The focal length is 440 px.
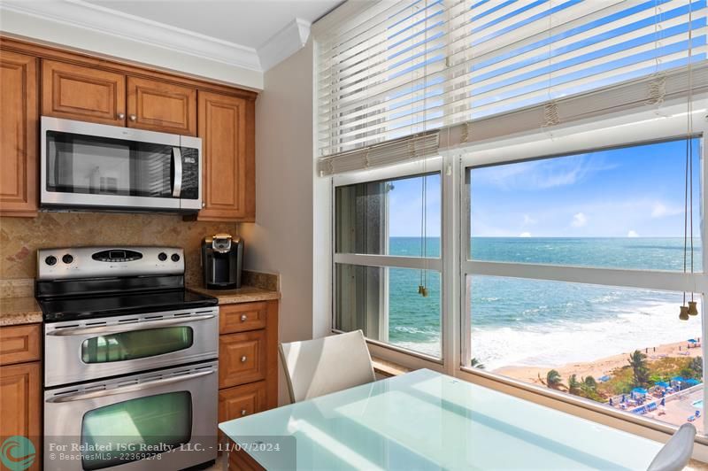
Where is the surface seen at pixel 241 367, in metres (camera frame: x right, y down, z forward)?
(-0.64, 0.76, 2.53)

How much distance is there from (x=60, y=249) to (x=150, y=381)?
91cm

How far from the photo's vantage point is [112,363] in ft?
6.80

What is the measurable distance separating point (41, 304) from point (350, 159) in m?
1.65

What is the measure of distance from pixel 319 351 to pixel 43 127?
1756 millimetres

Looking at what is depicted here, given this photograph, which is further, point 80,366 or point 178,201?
point 178,201

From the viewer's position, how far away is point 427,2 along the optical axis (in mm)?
1831

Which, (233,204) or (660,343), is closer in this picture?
(660,343)

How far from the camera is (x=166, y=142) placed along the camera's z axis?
2.53m

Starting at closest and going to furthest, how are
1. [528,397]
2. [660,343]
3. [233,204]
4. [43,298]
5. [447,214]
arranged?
[660,343] → [528,397] → [447,214] → [43,298] → [233,204]

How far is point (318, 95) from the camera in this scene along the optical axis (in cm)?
240

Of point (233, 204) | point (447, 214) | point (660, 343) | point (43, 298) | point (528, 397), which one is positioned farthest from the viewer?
point (233, 204)

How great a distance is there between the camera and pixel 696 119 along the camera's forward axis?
3.94 ft

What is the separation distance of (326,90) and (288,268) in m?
1.02

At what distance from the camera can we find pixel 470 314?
1.81 m

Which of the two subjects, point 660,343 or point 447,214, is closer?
point 660,343

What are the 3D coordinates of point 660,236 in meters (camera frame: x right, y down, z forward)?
(0.89, 0.00, 1.28)

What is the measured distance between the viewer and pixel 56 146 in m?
2.20

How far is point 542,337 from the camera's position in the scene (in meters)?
1.58

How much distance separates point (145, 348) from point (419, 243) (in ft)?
4.66

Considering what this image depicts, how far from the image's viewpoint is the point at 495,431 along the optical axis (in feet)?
3.98

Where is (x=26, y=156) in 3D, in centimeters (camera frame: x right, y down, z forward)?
(-161, -39, 218)

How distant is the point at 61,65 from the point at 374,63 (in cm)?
161
